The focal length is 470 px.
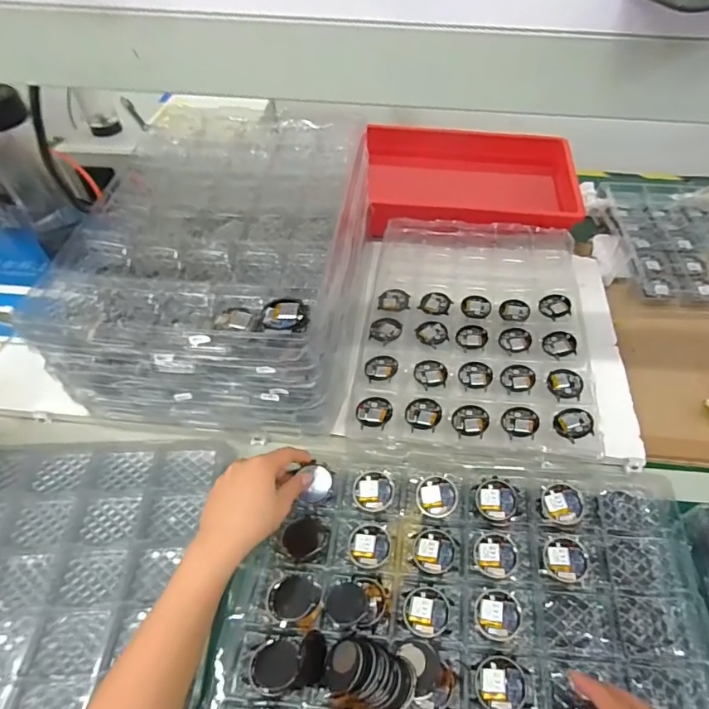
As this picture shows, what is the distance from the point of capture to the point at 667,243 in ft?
2.552

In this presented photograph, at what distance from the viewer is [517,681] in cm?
37.7

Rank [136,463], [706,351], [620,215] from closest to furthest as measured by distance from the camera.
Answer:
1. [136,463]
2. [706,351]
3. [620,215]

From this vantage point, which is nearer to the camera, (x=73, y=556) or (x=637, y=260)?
(x=73, y=556)

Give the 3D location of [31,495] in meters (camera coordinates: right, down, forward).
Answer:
(-0.351, 0.159, 0.545)

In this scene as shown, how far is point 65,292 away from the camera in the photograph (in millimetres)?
543

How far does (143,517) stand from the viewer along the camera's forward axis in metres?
0.523

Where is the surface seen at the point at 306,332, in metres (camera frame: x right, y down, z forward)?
(-0.044, -0.020, 0.471)

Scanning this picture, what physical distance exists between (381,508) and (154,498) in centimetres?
25.5

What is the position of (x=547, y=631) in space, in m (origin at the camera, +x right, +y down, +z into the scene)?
(0.184, 0.262, 0.405)

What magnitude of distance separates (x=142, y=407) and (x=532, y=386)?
0.469 metres

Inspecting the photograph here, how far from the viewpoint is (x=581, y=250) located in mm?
809

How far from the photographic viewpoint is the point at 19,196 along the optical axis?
622 mm

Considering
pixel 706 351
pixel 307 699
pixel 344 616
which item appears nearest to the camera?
pixel 307 699

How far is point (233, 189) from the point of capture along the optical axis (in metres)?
0.636

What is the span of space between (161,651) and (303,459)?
0.685 ft

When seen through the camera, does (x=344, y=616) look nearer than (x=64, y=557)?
Yes

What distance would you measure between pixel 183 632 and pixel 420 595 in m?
0.214

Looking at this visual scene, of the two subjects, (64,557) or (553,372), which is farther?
(553,372)

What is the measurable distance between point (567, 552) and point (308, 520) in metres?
0.270

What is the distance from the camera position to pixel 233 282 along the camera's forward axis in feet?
1.768

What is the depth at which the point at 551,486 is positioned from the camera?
485mm

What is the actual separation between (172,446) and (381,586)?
0.313 metres
